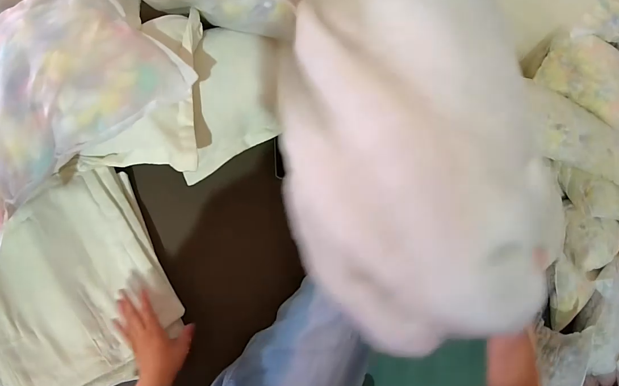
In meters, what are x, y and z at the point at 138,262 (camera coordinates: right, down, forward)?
(-0.290, 0.122, 0.539)

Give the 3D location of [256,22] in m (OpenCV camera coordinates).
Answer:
(-0.084, -0.304, 0.565)

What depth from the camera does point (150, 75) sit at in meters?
0.416

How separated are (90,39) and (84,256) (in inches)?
14.51

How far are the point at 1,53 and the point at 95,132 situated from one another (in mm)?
195

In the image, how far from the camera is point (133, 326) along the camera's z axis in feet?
1.498

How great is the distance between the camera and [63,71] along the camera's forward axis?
1.099ft

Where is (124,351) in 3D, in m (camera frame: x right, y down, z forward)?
(-0.310, 0.285, 0.501)

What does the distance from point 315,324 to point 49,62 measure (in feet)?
1.777

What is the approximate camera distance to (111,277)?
520 mm

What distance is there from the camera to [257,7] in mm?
519

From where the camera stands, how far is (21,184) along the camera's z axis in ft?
1.123

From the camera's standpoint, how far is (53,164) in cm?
37.7

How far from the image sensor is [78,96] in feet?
1.147

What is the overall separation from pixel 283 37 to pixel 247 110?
15.1 cm

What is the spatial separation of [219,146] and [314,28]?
10.33 inches

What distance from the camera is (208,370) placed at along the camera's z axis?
55.2 centimetres
